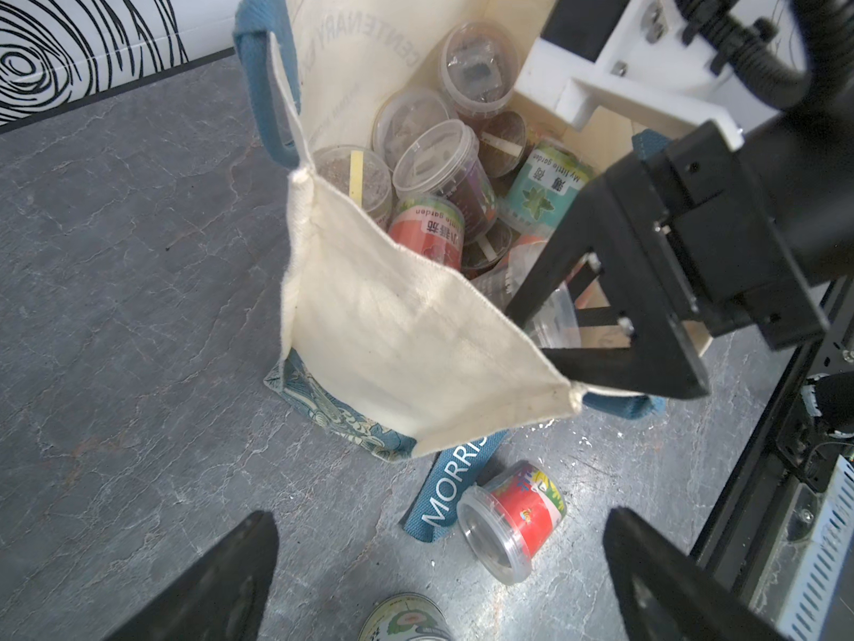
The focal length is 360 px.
The bag at column 431, row 375 is placed, relative to the strap at column 253, row 45, to the right in this shot.
In this shot, the vertical image direction of the bag at column 431, row 375 with respect to the strap at column 253, row 45 is down.
